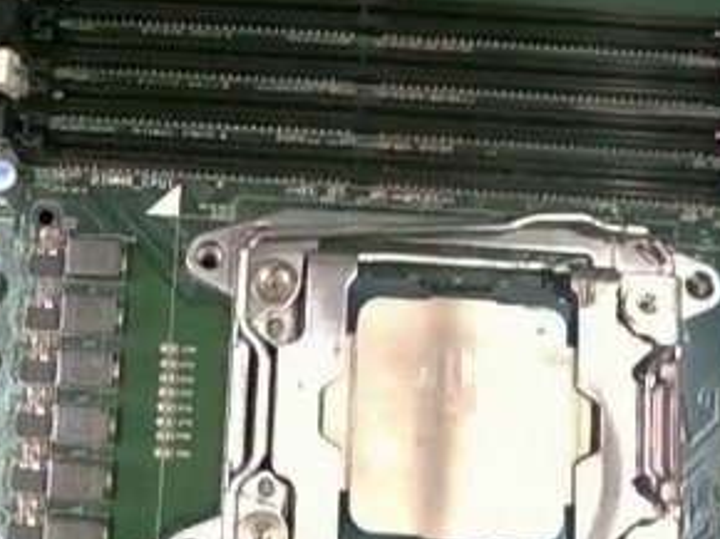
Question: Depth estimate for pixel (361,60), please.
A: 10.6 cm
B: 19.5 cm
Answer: B

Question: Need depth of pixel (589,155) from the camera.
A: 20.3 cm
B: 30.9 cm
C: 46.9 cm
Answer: A

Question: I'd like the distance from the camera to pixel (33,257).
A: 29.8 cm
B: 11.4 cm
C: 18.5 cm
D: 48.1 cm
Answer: C

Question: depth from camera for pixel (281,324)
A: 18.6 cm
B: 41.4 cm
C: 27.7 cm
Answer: A

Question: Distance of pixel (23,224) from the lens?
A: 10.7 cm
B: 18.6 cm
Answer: B

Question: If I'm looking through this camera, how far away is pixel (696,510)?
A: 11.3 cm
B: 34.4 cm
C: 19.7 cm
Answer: C

